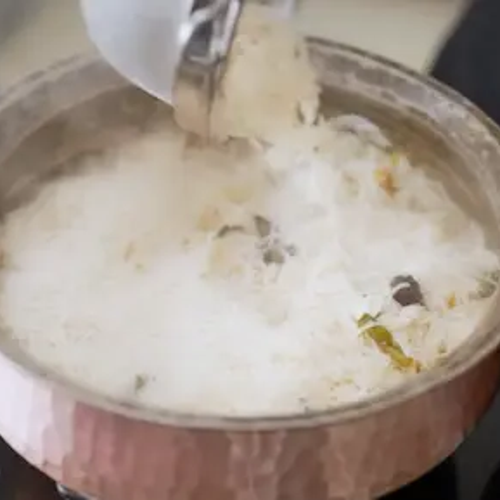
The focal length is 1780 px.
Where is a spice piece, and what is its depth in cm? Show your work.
Position in the image: (391, 348)
Edge pixels: (367, 327), (417, 372)
Apparent span = √((417 - 367)² + (372 - 327)²) = 67 px
True span ≈ 3.0 cm
Distance = focal length · true span / apparent span = 1780 · 3.0 / 67 = 79.7 cm
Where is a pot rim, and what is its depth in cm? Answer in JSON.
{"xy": [184, 417], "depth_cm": 68.3}
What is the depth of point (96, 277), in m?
0.812
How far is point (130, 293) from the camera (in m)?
0.806
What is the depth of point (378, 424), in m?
0.703
